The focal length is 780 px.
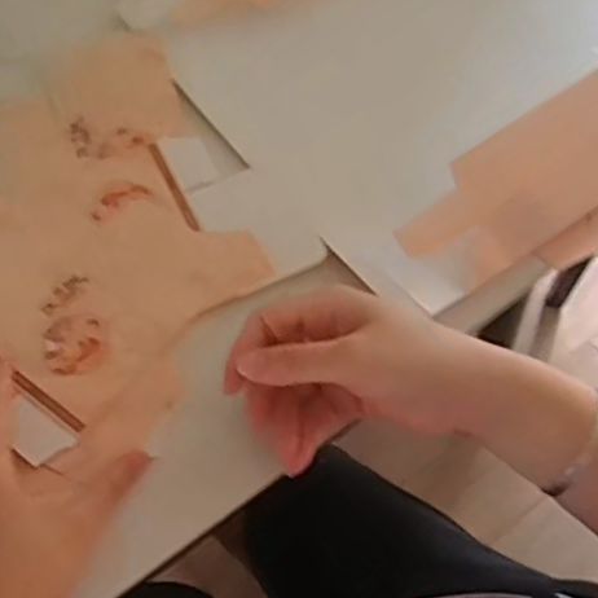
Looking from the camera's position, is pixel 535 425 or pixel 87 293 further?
pixel 87 293

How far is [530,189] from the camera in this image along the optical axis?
1.648ft

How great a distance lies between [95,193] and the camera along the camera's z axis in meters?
0.505

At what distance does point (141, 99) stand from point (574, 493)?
372mm

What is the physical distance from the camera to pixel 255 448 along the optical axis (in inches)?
16.12

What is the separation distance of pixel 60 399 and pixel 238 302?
0.393ft

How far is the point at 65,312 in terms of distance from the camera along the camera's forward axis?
46.2 cm

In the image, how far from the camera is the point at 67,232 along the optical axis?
0.490 metres

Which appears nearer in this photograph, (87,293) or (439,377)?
(439,377)

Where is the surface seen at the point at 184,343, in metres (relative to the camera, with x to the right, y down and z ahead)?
(-0.069, 0.027, 0.460)

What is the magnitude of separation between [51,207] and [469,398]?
284 millimetres

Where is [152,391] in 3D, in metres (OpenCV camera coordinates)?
(-0.086, 0.054, 0.445)

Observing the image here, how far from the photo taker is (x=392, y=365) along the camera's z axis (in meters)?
0.398

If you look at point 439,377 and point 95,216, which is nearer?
point 439,377

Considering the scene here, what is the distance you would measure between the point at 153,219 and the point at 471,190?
0.642 ft

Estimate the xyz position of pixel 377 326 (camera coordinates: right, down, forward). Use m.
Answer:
(0.038, 0.015, 0.395)

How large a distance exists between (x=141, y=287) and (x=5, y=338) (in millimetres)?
86

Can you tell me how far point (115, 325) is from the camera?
0.460m

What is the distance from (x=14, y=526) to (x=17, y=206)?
217mm

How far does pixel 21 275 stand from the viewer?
18.65 inches

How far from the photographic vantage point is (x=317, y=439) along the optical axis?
42.3cm
